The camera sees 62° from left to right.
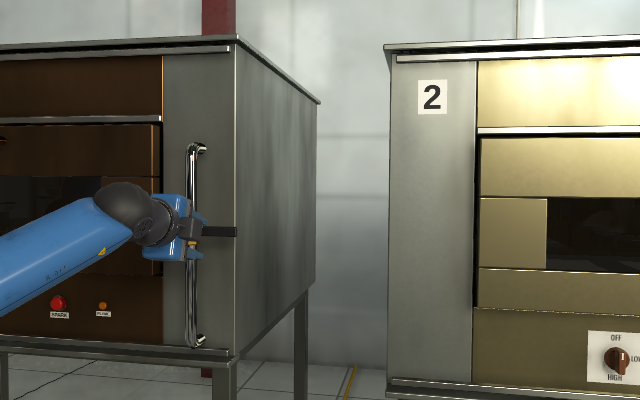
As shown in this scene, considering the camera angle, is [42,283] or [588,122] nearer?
[42,283]

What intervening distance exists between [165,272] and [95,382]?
271.5 centimetres

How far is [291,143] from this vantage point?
1.45 metres

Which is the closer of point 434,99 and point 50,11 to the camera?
point 434,99

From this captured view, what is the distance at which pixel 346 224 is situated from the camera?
11.830 feet

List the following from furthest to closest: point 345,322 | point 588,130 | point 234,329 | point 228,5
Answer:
1. point 345,322
2. point 228,5
3. point 234,329
4. point 588,130

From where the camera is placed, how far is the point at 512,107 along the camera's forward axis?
922 mm

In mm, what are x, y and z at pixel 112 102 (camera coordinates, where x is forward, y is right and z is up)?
(1063, -413, 194)

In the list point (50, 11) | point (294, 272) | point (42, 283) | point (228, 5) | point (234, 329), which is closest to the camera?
point (42, 283)

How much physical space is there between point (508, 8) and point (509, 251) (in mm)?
2927

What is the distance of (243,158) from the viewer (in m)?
1.06

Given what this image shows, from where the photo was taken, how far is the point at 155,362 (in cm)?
102.1

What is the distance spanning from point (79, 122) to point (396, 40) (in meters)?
2.78

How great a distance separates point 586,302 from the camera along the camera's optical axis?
87.7 centimetres

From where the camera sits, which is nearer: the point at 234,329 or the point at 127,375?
the point at 234,329

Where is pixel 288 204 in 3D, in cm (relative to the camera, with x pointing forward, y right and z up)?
(142.6, -8.4, -1.2)

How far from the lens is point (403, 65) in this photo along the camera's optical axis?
0.95 meters

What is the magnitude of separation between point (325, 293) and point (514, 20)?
2153mm

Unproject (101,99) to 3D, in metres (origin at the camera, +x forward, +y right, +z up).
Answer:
(1.067, -0.437, 0.201)

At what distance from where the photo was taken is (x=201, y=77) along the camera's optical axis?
3.356 ft

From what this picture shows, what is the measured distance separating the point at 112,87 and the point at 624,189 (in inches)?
37.36

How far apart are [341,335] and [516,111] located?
2926 mm

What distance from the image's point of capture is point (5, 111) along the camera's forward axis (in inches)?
43.64
